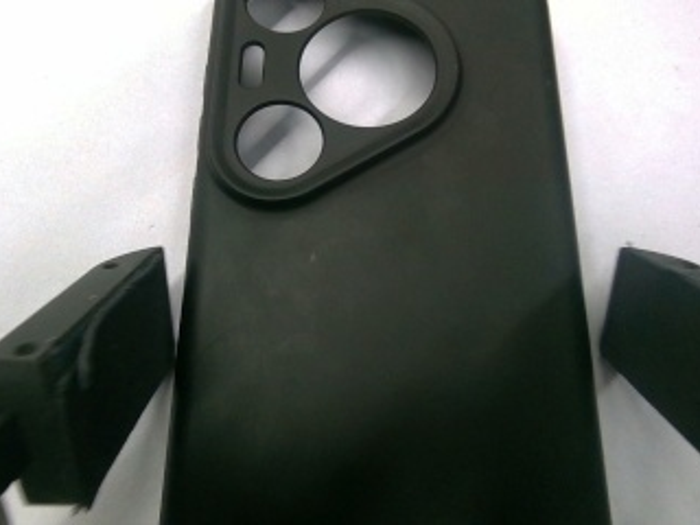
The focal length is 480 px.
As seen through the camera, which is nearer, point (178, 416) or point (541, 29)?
point (178, 416)

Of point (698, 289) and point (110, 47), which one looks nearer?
point (698, 289)

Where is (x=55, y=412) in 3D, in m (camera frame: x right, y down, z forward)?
(-0.037, 0.019, 0.058)

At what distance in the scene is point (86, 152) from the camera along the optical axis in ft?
0.36

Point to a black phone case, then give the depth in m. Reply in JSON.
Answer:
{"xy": [388, 329], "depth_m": 0.089}

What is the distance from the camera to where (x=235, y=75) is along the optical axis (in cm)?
10.1

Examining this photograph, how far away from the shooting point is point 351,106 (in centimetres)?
11.3

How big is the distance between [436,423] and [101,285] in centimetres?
5.9

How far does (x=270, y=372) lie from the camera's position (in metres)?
0.08

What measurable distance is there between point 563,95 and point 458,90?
31 millimetres

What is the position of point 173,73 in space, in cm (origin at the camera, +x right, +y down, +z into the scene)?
(-4.4, -4.7, 11.6)

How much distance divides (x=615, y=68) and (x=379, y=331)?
88mm

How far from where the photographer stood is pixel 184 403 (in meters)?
0.08

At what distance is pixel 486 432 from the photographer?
8.3cm

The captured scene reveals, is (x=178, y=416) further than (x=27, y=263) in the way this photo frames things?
No

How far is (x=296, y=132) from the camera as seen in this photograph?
0.363 ft

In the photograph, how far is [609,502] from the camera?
85 mm
